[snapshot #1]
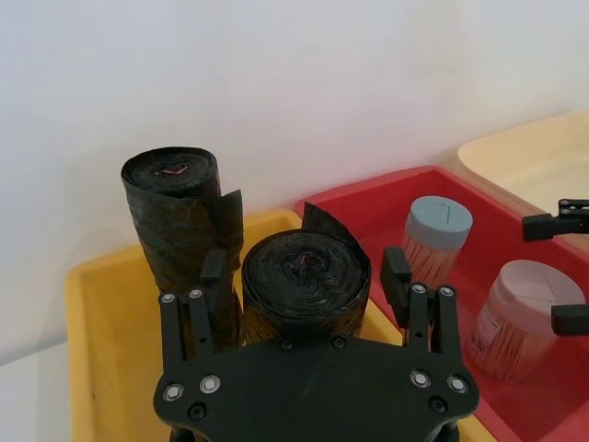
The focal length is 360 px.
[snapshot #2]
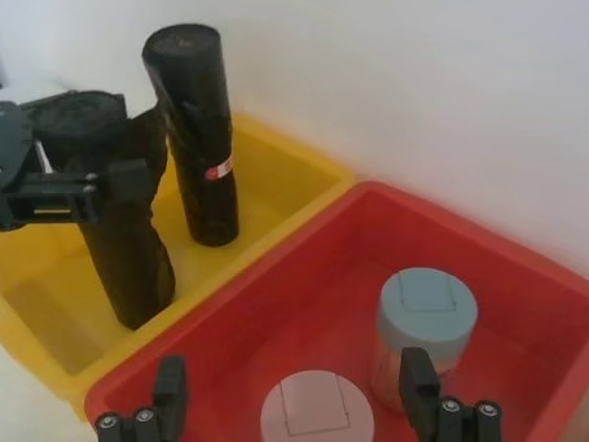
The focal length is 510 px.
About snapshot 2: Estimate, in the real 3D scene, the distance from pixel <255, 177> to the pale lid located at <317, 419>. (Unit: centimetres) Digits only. 25
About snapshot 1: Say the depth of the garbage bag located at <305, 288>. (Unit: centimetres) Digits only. 12
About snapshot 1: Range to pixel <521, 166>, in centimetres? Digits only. 52
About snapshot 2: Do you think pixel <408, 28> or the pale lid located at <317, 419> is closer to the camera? pale lid located at <317, 419>
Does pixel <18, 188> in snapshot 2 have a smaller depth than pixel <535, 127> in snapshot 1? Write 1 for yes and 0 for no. 1
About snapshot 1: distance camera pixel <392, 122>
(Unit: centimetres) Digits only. 36
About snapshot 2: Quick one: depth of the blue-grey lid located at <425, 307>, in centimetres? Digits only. 26
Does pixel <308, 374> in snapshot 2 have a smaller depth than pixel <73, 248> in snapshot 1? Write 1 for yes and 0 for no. 1
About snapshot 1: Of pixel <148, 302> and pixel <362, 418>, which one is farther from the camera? pixel <148, 302>
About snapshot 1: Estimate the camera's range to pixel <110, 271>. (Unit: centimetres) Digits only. 27
